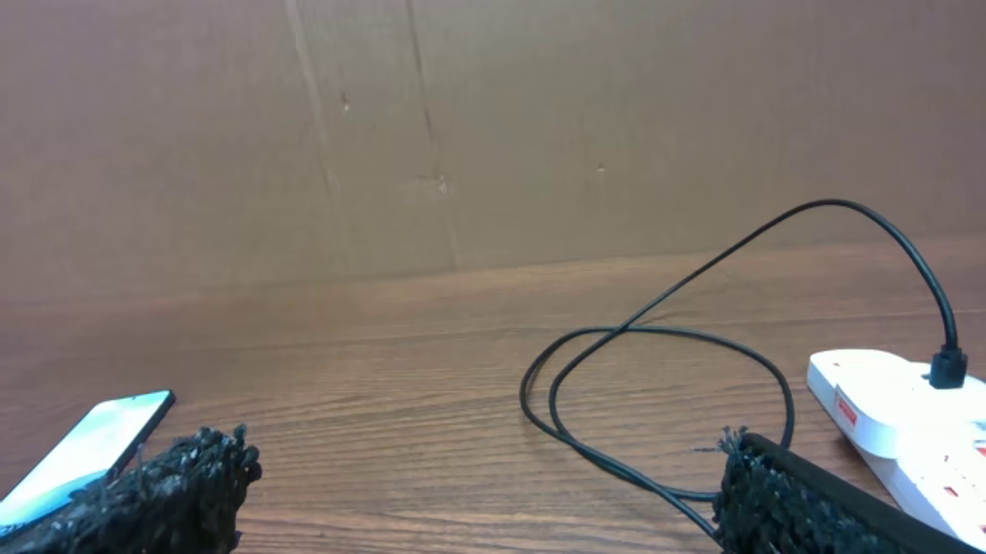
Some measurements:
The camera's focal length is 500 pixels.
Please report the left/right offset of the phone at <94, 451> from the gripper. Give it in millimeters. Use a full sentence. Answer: With respect to the gripper tips, the lateral displacement of the phone at <94, 451> is 318 mm to the left.
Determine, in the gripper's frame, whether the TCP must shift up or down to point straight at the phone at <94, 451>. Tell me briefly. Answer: Shift down.
